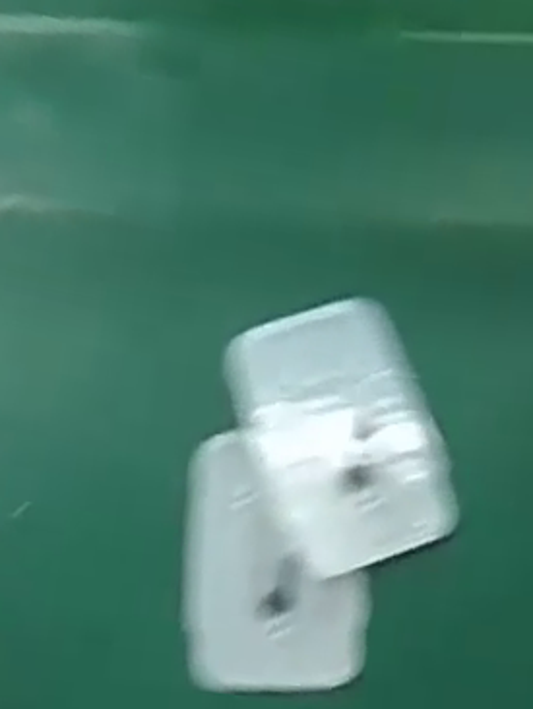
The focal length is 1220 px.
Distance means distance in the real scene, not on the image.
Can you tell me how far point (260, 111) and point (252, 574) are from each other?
0.534ft

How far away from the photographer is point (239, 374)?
1.085 feet

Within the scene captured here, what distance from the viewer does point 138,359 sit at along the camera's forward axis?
40.2 cm

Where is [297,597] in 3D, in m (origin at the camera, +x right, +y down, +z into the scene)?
(0.008, 0.067, 0.328)

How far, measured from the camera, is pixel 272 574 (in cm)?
32.9

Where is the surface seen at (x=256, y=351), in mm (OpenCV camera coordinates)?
(-3, 0, 330)

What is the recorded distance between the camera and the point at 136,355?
1.315 feet

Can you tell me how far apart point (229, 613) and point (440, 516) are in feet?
0.208

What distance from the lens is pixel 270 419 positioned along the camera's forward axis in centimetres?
32.9

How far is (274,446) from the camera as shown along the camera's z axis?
327 millimetres

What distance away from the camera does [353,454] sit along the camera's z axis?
1.077 feet

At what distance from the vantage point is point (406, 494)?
0.326 m

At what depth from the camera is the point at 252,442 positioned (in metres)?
0.328

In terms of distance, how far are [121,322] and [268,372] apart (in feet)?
0.251

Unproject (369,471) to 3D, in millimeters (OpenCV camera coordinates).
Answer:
(28, 32, 327)

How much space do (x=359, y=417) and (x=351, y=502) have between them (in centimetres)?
2.3
